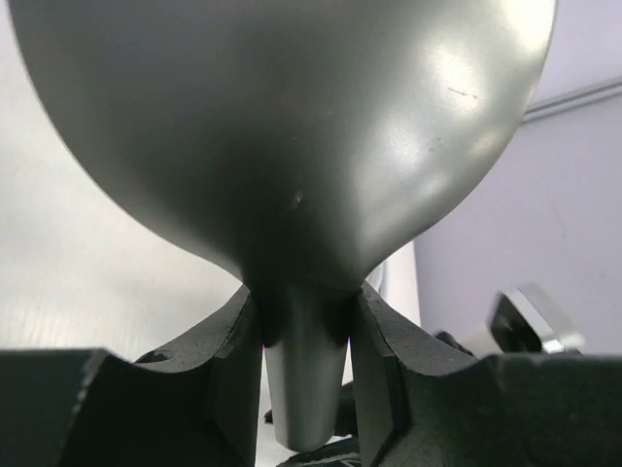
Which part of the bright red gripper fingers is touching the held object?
The gripper fingers are black, not red, and their inner tips are touching it.
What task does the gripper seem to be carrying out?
It seems to be gripping a grey object by its narrow stem, perhaps to pick it up or move it.
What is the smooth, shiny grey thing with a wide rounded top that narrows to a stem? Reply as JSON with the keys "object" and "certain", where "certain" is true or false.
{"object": "a utensil-like item, possibly a spoon or spatula", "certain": false}
Identify whichever of point 200,27 and the handle located at 303,379 lies farther from the camera.
Measured from the camera, the farther of point 200,27 and the handle located at 303,379 is the handle located at 303,379.
Quick one: depth of point 150,37? Answer in centimeters.
From the viewpoint of this photo, point 150,37 is 7 cm away.
